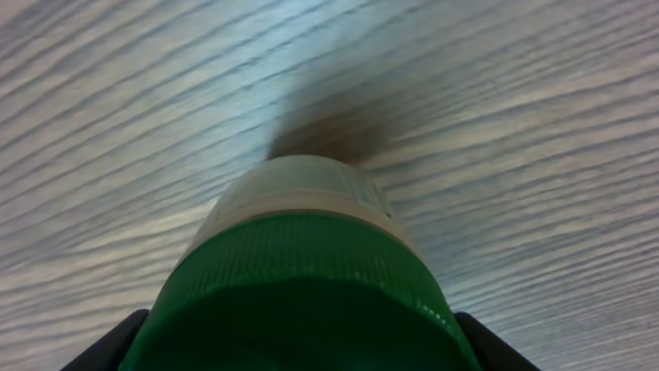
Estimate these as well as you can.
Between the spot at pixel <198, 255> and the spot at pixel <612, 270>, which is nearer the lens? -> The spot at pixel <198, 255>
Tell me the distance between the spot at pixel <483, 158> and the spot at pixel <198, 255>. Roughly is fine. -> 15 centimetres
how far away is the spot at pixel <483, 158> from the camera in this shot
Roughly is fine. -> 19 centimetres
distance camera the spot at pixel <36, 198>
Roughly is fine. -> 20 centimetres
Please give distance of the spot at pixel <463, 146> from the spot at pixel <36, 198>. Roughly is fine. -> 21 centimetres
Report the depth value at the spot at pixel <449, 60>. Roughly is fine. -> 18 centimetres
